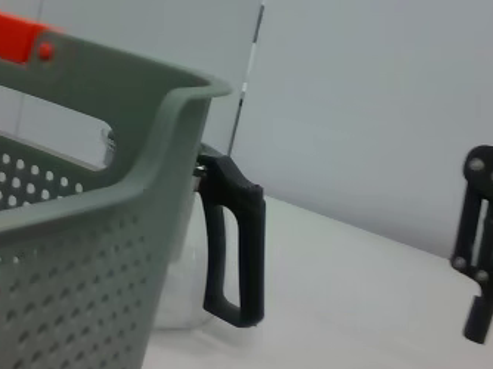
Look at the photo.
**How far off is the black handle from whoever took this picture?**
Approximately 57.2 centimeters.

**Give me a length estimate for the black handle.**
Approximately 10.5 centimeters.

